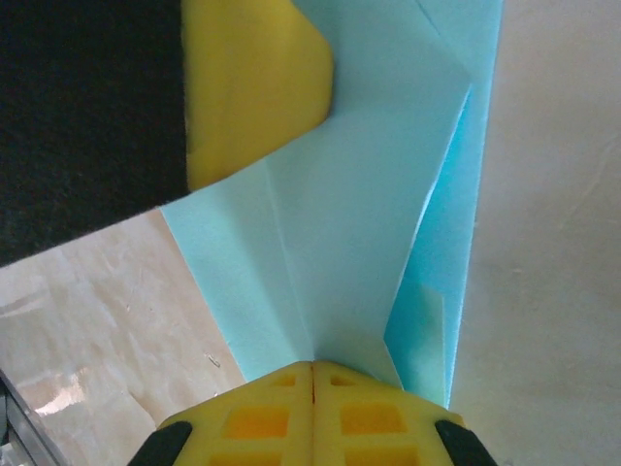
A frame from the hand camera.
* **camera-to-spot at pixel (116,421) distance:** 170 mm
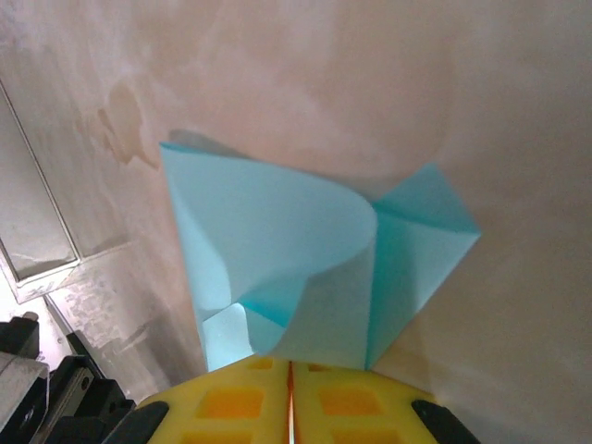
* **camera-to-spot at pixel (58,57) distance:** 151 mm
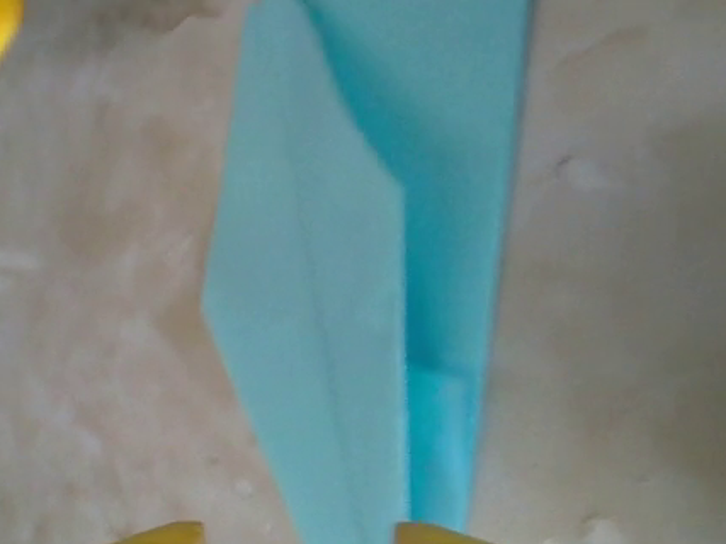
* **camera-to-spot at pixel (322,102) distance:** 188 mm
